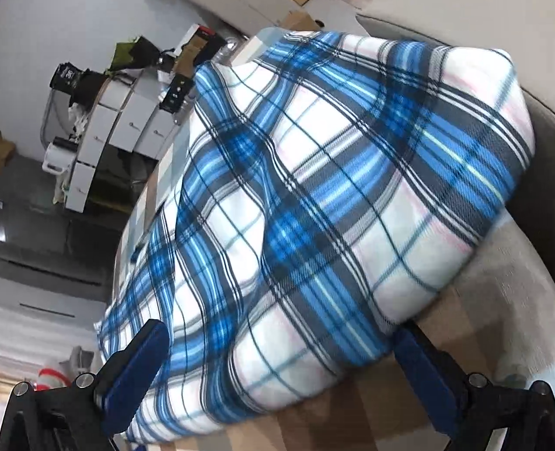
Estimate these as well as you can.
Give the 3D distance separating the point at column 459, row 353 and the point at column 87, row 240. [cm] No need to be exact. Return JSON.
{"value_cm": 221}
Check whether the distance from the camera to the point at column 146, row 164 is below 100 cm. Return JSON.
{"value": false}
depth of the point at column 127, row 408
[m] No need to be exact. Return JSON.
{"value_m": 0.06}
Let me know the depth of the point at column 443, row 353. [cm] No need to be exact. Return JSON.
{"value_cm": 7}
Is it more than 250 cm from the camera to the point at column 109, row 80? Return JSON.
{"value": false}
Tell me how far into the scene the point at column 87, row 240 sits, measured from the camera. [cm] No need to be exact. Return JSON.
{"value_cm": 168}
